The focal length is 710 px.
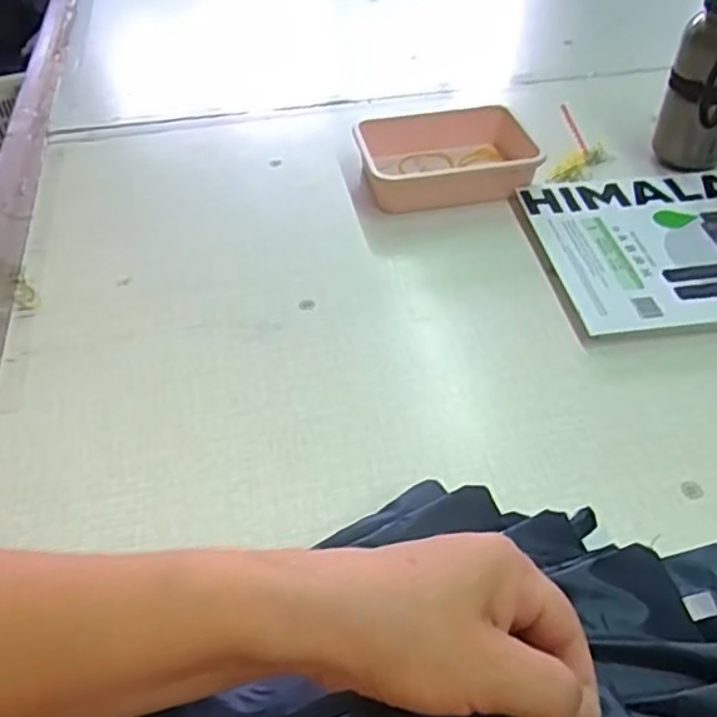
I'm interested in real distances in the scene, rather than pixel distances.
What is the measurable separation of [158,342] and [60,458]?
12.3cm

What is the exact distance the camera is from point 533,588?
25.5 centimetres

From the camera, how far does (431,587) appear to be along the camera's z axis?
0.233 metres

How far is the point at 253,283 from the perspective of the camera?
631 mm

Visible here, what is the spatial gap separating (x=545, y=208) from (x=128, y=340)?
400mm

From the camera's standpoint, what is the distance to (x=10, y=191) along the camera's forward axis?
748mm

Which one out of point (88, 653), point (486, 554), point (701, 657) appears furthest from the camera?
point (701, 657)

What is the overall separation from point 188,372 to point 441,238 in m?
0.283

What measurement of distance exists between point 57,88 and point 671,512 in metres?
0.858

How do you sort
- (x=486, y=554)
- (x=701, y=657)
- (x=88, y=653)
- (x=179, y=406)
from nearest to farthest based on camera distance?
(x=88, y=653)
(x=486, y=554)
(x=701, y=657)
(x=179, y=406)

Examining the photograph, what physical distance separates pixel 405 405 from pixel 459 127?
1.303 ft

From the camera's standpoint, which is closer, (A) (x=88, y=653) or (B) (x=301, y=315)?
(A) (x=88, y=653)

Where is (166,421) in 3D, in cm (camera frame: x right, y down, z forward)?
(-13.9, 4.6, 51.5)

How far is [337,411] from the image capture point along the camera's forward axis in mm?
518

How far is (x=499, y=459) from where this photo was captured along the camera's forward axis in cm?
48.9

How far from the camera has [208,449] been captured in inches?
19.60

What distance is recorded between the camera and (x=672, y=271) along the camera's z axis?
61.3cm

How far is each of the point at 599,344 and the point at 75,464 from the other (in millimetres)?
400

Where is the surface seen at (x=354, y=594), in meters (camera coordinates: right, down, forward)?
(-0.001, 0.076, 0.227)

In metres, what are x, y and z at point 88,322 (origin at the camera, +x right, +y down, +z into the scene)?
(-0.225, -0.030, 0.593)

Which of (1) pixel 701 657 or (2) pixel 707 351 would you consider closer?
(1) pixel 701 657

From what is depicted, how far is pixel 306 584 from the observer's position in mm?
228
